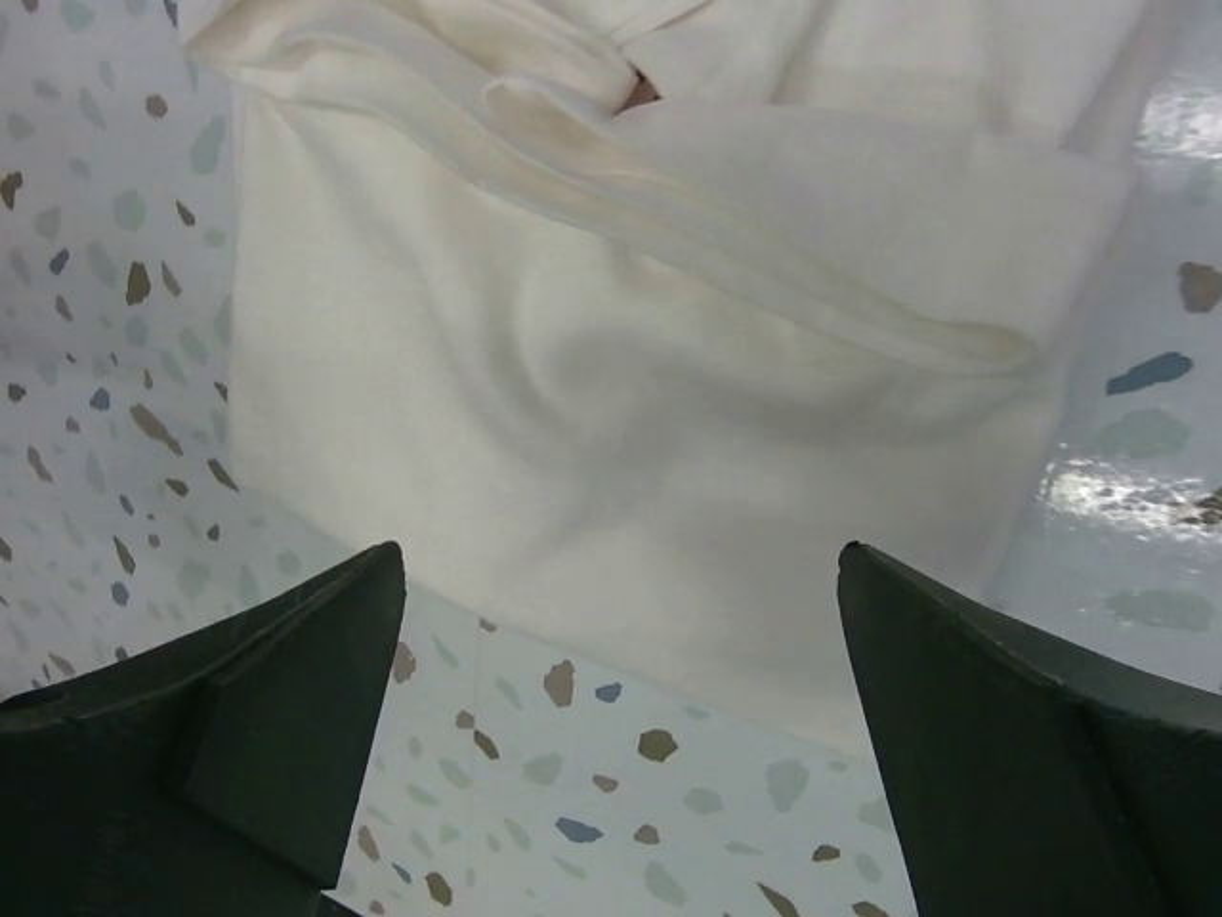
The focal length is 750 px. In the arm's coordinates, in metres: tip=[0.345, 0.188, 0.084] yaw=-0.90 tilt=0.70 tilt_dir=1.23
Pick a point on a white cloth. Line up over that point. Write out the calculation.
White cloth: pixel (625, 362)
Going straight down, the gripper lands at: (725, 465)
Offset right in the picture: about -0.030 m
Offset up in the picture: about 0.028 m
Picture right, in the arm's axes = (cos(yaw), sin(yaw)) = (cos(-0.90), sin(-0.90)) = (0.622, -0.783)
Picture up, in the arm's axes = (-sin(yaw), cos(yaw)) = (0.783, 0.622)
Move = offset right * picture right + offset up * picture up = -0.030 * (0.622, -0.783) + 0.028 * (0.783, 0.622) = (0.003, 0.041) m
Target = tip + move = (0.345, 0.188) + (0.003, 0.041) = (0.348, 0.229) m
Distance to move = sqrt(0.003^2 + 0.041^2) = 0.041 m
Lined up already (within 0.02 m)? 0.041 >= 0.02, so no
